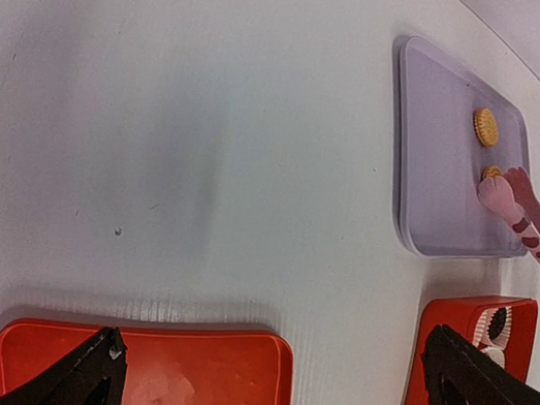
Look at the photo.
wrist-cam vertical offset from the gripper's centerline to the orange lid at column 189, row 378: Down by 10.9 centimetres
Euclidean distance to the lilac tray at column 444, row 221 from fingertips: 28.5 centimetres
the orange lid at column 189, row 378 left/right of gripper: Left
TCP to the orange lid at column 189, row 378 along tool axis: 5.4 centimetres
